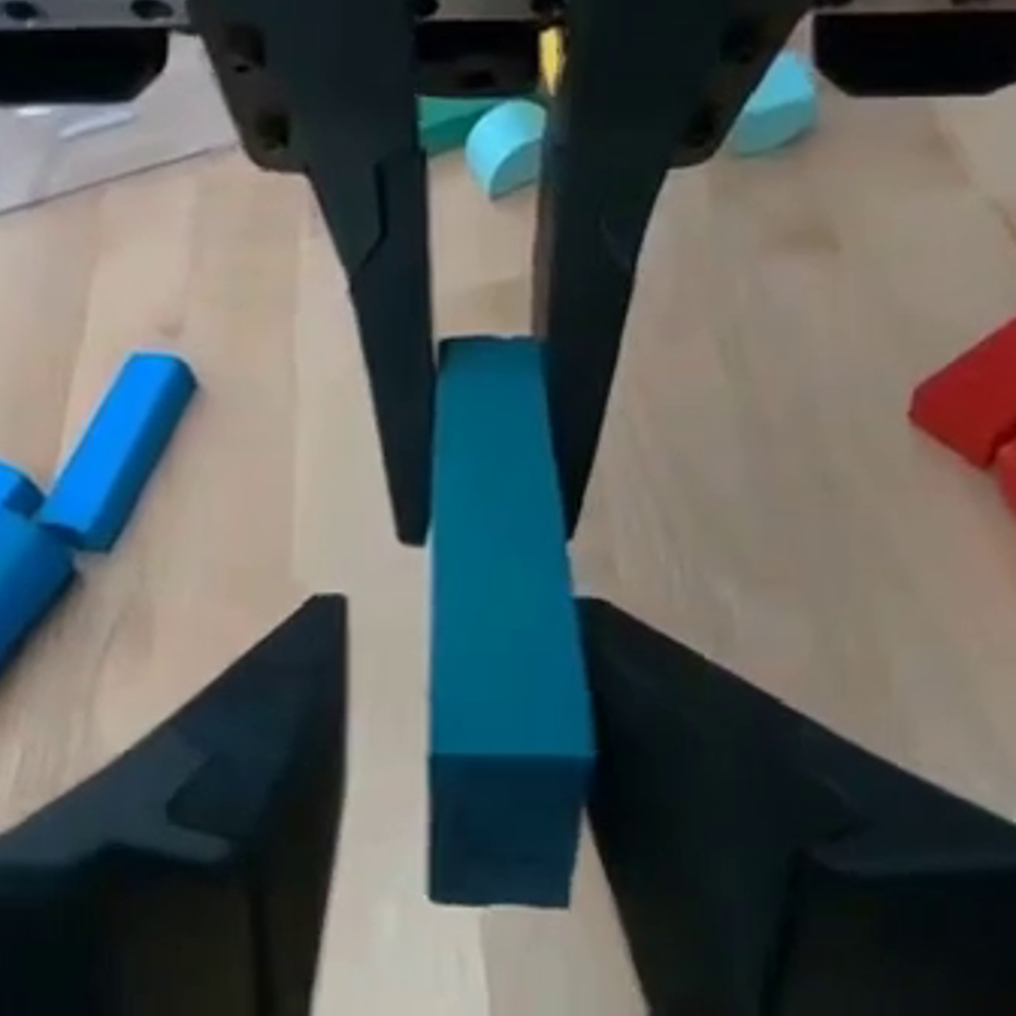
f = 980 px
**Question:** Assuming the blue bar block at [509, 754] and the teal block at [778, 113] were identical in real size, which would cover more pixels, the teal block at [778, 113] or the blue bar block at [509, 754]?
**Answer:** The blue bar block

**Question:** Would a left-to-right scan of this photo reach the teal block at [778, 113] before the blue bar block at [509, 754]?
**Answer:** No

**Question:** If the teal block at [778, 113] slid into the blue bar block at [509, 754], which way would the blue bar block at [509, 754] get knocked from the camera's view, left or right?
**Answer:** Left

**Question:** Suppose a sound pulse were emitted from the camera. Which would it hit sooner, the blue bar block at [509, 754] or the teal block at [778, 113]?
**Answer:** The blue bar block

